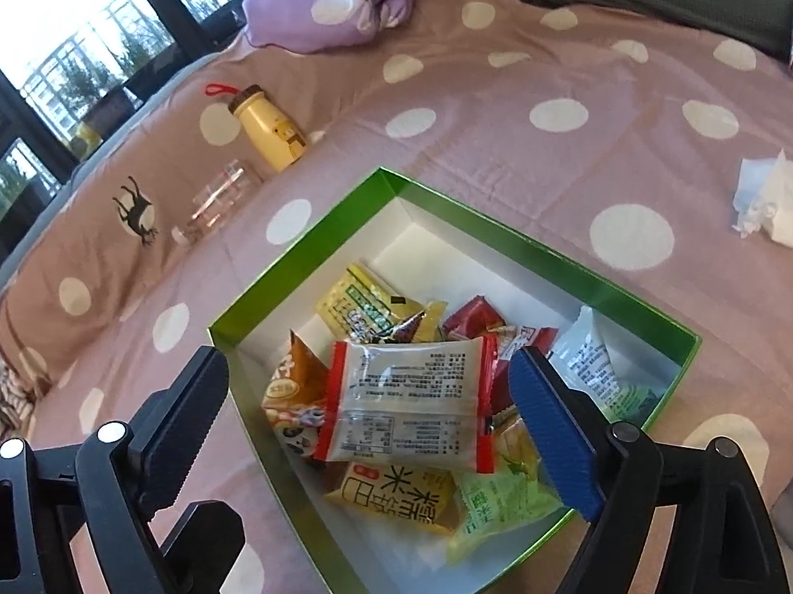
Tell me how wide the yellow bottle is. No need to be exact. Say it as you would aloud.
Three inches.

How far does the camera sit from the yellow rice-cracker packet? No need to be exact. Say it as you would aloud.
Seven inches.

which one is more distant the yellow bottle or the green box
The yellow bottle.

